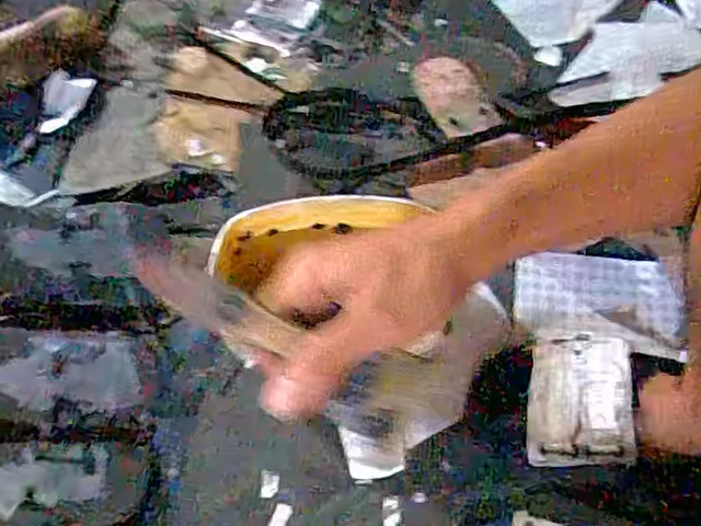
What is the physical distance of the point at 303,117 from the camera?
695mm

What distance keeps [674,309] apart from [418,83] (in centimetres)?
34.1

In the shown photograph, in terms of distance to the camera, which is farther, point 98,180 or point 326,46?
point 326,46

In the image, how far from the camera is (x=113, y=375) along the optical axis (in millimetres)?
561

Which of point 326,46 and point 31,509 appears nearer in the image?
point 31,509

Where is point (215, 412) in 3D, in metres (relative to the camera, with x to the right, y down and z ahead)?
(-0.115, 0.128, 0.571)

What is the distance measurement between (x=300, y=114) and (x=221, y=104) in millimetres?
83

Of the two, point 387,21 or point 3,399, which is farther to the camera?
point 387,21

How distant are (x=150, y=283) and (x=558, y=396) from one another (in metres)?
0.366

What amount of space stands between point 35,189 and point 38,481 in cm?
28.6

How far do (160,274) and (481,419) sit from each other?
0.313m

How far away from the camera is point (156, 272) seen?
60.2 centimetres

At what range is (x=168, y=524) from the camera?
0.523m

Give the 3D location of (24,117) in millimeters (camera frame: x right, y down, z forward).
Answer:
(-328, -147, 676)

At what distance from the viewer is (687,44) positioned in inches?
28.26

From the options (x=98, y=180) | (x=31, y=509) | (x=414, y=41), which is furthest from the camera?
(x=414, y=41)

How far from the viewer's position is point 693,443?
0.459 m

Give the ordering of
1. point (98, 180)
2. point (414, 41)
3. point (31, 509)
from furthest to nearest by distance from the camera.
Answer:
point (414, 41)
point (98, 180)
point (31, 509)

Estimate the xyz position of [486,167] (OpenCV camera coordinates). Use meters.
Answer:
(0.136, -0.095, 0.640)

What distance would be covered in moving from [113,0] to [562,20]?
51.4 centimetres

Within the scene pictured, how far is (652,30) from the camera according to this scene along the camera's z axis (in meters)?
0.733

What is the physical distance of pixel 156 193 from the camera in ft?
2.098

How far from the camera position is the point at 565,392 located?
0.509 m
